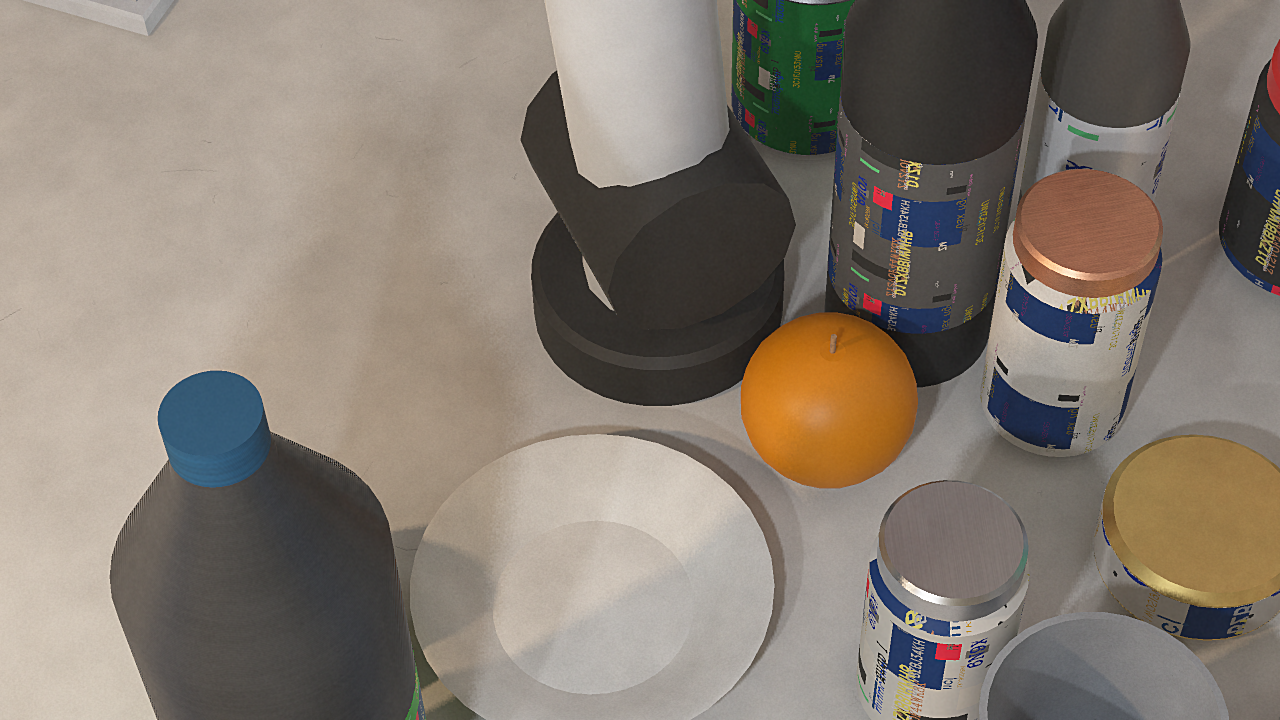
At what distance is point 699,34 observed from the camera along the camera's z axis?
0.908m

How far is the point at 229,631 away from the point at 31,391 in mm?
401

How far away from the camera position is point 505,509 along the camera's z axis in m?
1.004

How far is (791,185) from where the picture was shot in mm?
1128

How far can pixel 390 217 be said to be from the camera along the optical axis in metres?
1.120

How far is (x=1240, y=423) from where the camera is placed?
3.411 ft

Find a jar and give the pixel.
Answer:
(940, 601)

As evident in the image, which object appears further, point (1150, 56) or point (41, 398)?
point (41, 398)

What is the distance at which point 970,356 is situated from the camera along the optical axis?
3.455ft

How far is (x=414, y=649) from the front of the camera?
0.978 metres

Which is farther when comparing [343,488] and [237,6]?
[237,6]

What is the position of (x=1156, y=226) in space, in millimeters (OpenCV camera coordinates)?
(207, -54, 943)

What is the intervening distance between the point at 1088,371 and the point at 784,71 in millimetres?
217

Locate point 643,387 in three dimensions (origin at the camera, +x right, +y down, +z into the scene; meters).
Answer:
(0.002, 0.012, 1.035)

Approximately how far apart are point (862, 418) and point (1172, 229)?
22.5 centimetres

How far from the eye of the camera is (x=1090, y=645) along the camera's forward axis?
894 mm

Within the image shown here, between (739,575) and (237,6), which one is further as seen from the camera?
(237,6)

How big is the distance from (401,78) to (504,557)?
293 mm
